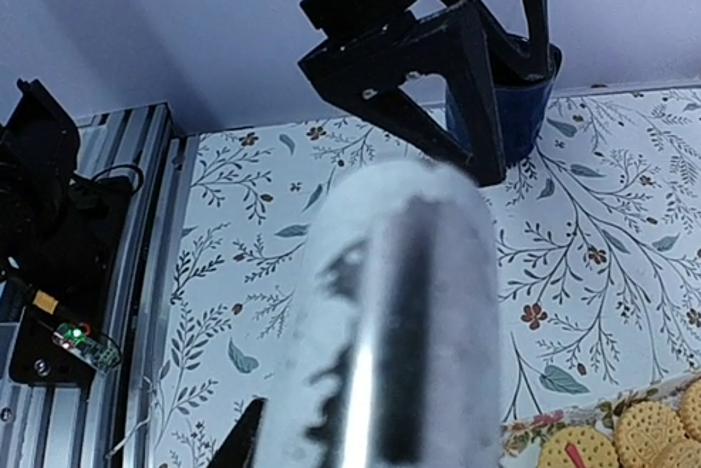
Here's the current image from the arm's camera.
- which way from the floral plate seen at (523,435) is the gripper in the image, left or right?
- Left.
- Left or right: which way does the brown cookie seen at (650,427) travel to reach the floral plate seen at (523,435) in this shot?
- Left.
